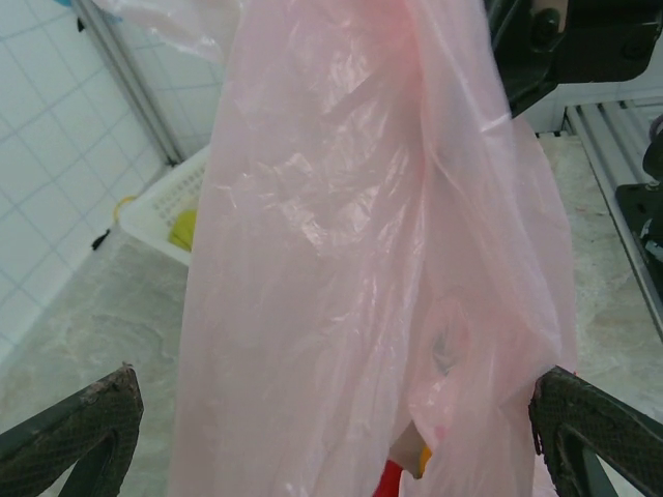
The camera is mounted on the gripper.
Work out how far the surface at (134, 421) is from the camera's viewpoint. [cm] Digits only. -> 9.4
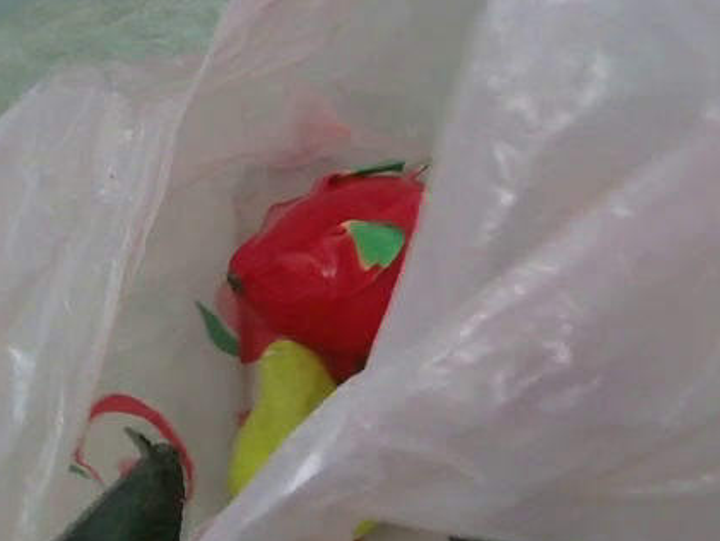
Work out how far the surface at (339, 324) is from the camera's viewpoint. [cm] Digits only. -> 28.2
